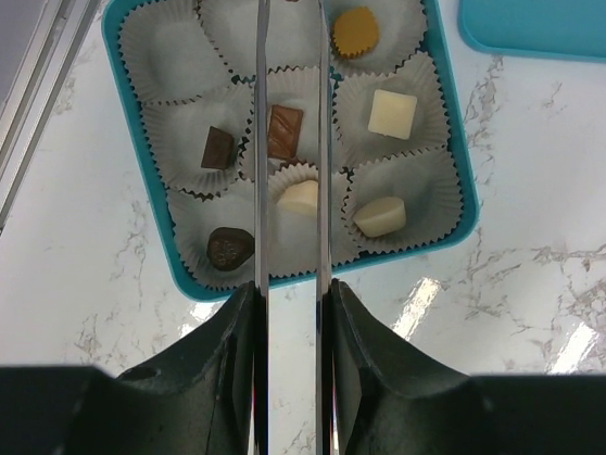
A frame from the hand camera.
Which is nearer to us in this shot, the spot at pixel (401,29) or the spot at pixel (1,124)?
Answer: the spot at pixel (401,29)
What's the distance from my viewpoint to the spot at pixel (298,234)?
Answer: 30.0 centimeters
What distance is the spot at pixel (591,320) from the camera at?
Answer: 30.3 centimeters
How far away does the spot at pixel (442,149) sit from the point where this was shot?
Answer: 26.7 centimeters
need distance the spot at pixel (1,124) to the spot at pixel (591,320)
Answer: 48.0 centimeters
Along the viewing direction, how far away is the spot at pixel (338,13)?
Answer: 27.7 centimeters
